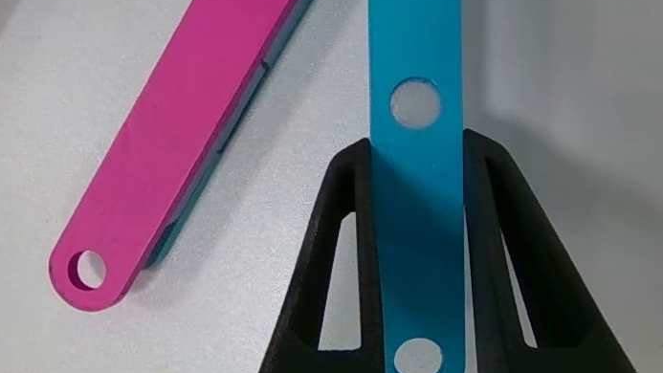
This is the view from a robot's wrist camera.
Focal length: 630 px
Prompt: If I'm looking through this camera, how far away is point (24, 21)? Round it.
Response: From the lens, point (24, 21) is about 16 centimeters away.

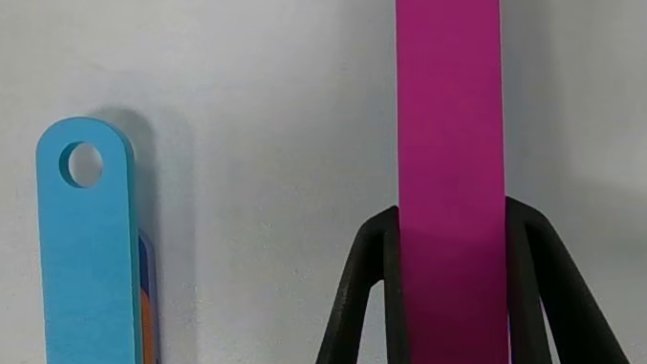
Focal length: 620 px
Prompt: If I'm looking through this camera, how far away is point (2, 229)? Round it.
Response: From the lens, point (2, 229) is about 15 centimeters away.

